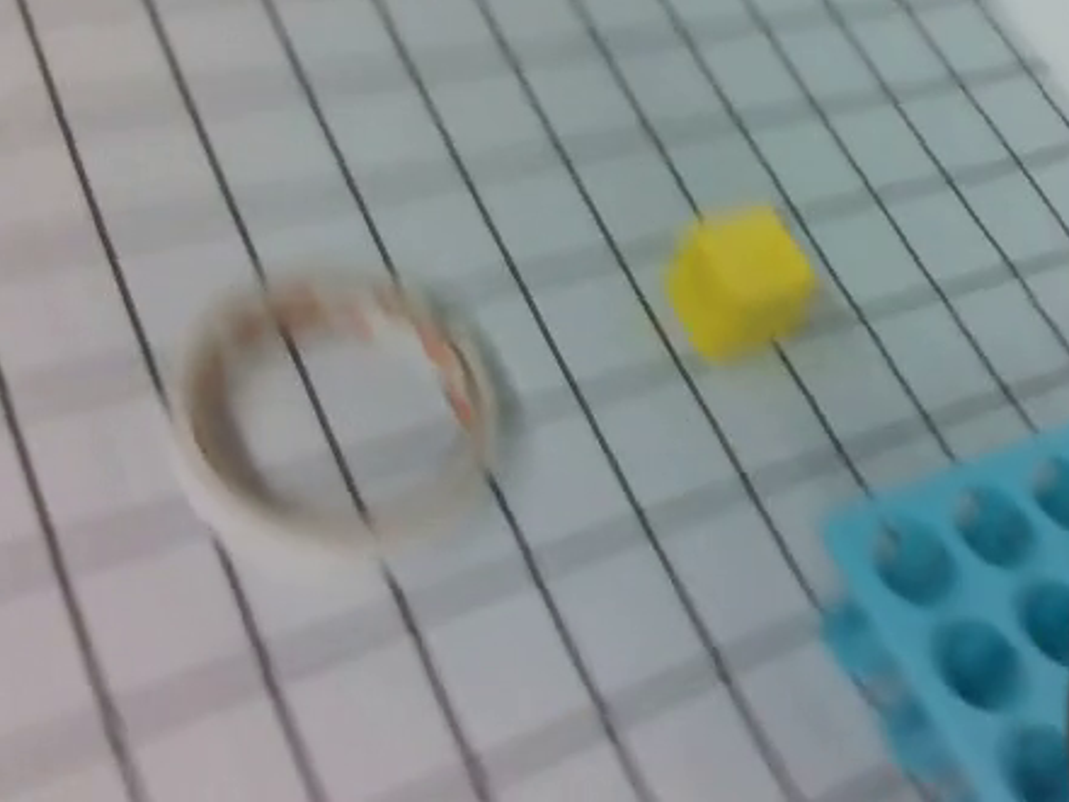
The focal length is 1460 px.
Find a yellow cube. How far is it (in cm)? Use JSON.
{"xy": [742, 282], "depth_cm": 52.5}
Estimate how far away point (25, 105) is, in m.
0.501
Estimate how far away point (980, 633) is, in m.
0.447
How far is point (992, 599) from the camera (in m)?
0.452
